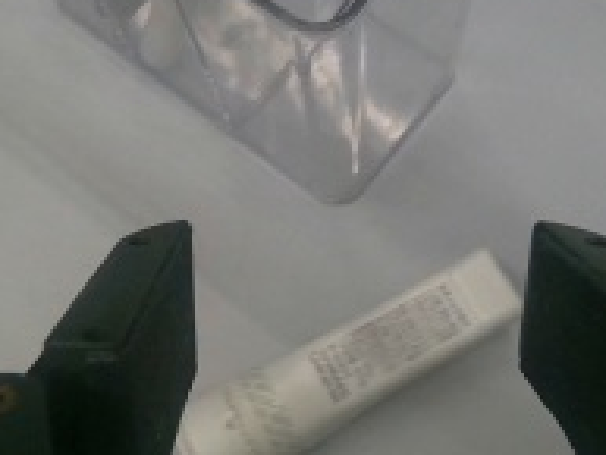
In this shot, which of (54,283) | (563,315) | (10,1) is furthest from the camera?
(10,1)

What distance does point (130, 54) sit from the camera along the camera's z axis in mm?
214

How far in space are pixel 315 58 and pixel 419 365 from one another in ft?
0.256

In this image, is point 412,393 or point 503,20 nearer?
point 412,393

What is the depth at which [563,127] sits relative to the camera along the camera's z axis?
0.659 ft

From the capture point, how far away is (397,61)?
6.05 inches

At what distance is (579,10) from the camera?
213mm

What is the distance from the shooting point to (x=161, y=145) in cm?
20.9

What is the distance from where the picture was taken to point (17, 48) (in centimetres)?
22.5

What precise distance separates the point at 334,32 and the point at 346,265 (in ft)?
0.286

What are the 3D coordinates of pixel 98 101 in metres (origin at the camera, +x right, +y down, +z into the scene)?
(-0.065, -0.040, 0.216)

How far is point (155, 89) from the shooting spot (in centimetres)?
21.6

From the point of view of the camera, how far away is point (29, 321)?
19.4 cm

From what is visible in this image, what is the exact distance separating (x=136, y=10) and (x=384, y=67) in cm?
6.6

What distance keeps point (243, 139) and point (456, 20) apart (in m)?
0.069

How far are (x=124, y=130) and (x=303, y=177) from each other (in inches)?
2.40

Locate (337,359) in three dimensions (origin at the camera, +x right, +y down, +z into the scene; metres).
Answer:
(0.008, 0.031, 0.162)

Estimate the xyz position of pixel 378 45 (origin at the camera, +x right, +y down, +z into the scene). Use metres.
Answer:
(0.015, -0.036, 0.136)

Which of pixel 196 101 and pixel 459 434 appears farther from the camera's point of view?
pixel 196 101

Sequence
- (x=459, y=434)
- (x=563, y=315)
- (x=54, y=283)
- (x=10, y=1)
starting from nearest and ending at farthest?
1. (x=563, y=315)
2. (x=459, y=434)
3. (x=54, y=283)
4. (x=10, y=1)

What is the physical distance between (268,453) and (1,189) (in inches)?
4.64

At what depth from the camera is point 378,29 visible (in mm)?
130

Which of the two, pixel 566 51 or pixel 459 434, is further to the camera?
pixel 566 51
